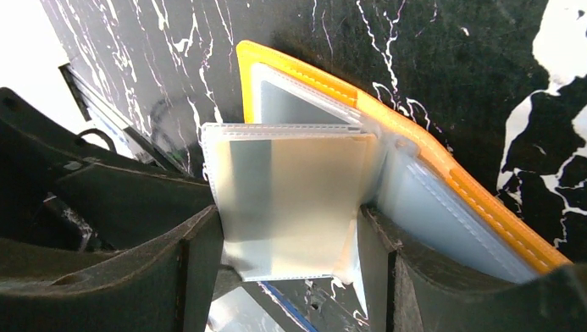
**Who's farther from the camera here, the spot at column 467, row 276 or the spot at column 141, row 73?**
the spot at column 141, row 73

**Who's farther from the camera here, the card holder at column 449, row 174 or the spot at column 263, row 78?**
the spot at column 263, row 78

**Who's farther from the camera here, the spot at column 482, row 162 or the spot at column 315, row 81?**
the spot at column 315, row 81

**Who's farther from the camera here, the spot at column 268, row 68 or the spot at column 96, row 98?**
the spot at column 96, row 98

